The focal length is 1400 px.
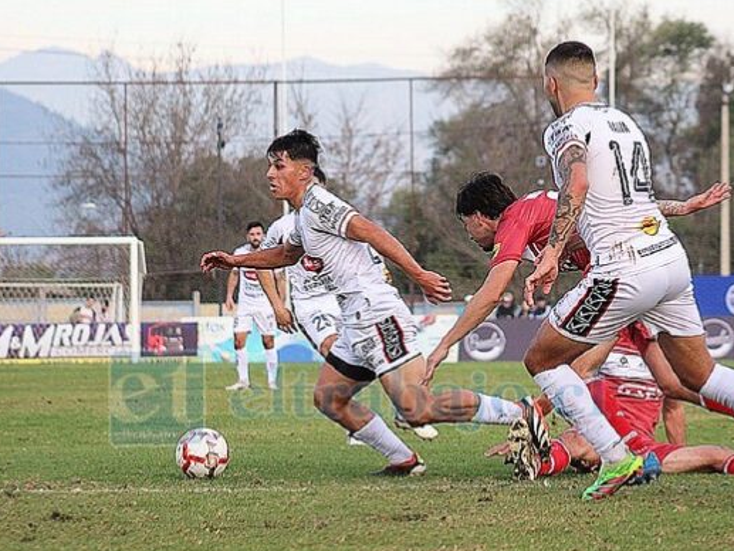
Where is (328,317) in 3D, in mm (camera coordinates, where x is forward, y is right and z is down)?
(13140, -360, 394)

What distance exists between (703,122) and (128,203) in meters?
31.6

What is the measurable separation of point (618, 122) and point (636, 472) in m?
1.87

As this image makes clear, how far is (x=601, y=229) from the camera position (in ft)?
23.8

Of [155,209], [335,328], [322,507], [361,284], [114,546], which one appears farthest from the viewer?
[155,209]

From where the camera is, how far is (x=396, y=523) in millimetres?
6845

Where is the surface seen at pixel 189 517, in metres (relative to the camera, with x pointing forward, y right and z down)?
(7.13, -0.90, 1.23)

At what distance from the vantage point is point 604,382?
9279 mm

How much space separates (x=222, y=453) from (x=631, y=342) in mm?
2808

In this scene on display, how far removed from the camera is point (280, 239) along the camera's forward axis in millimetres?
12331

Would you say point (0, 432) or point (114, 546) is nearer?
point (114, 546)

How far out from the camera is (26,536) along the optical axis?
21.6 feet

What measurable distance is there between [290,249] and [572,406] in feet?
8.71

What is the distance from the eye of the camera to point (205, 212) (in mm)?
48111

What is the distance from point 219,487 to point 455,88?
46375mm

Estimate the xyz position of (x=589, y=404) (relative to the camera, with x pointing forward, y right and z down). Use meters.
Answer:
(7.65, 1.22, 0.70)

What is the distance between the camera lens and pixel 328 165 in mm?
50190

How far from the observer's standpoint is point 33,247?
3730 centimetres

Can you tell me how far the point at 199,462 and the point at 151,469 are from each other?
96 cm

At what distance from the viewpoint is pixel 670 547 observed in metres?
6.10

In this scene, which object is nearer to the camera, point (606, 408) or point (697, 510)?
point (697, 510)

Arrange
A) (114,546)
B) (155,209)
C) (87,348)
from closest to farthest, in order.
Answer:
1. (114,546)
2. (87,348)
3. (155,209)
